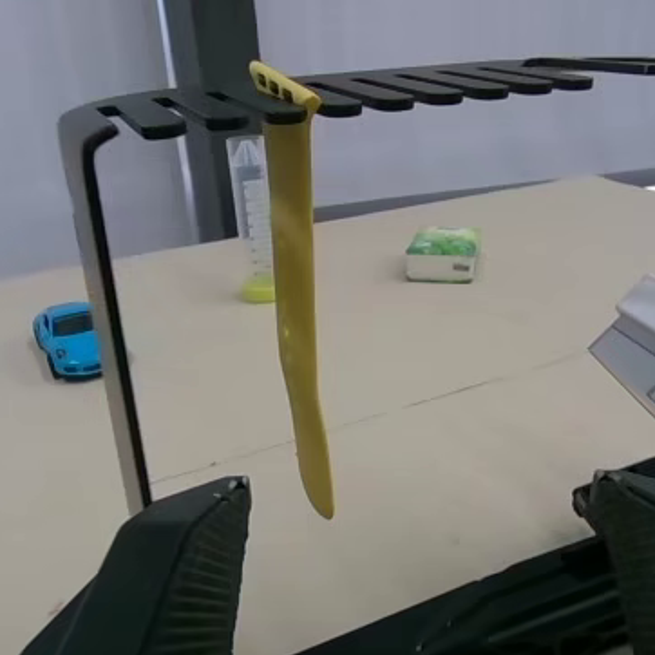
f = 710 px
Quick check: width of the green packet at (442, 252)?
5.9 cm

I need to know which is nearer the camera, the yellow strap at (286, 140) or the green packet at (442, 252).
the yellow strap

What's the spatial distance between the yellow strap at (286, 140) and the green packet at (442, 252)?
44.9 cm

